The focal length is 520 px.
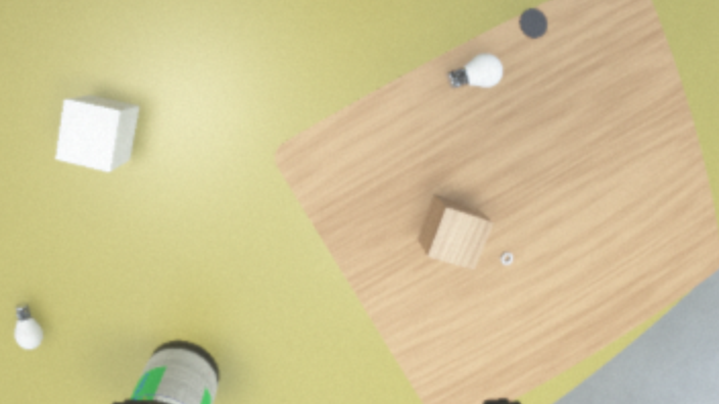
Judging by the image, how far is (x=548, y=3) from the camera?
381 millimetres

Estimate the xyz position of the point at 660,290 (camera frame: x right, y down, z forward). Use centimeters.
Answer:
(31.0, 8.6, 46.2)

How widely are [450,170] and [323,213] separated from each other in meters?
0.107

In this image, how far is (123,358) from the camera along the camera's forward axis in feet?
1.407

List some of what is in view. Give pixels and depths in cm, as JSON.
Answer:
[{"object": "bulb", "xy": [476, 72], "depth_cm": 36.9}, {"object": "block", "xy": [97, 131], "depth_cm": 33.2}, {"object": "coin", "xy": [534, 23], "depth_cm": 38.2}]

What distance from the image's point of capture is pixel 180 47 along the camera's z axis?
0.366 m

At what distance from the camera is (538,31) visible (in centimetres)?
38.4

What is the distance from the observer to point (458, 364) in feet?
1.505

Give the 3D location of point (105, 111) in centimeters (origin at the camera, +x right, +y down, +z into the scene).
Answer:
(-17.8, -6.6, 32.9)

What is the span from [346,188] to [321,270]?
2.84 inches

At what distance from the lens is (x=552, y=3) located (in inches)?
14.99

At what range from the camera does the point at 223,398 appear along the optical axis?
44.9 cm

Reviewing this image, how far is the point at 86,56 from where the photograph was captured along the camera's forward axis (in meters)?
0.359
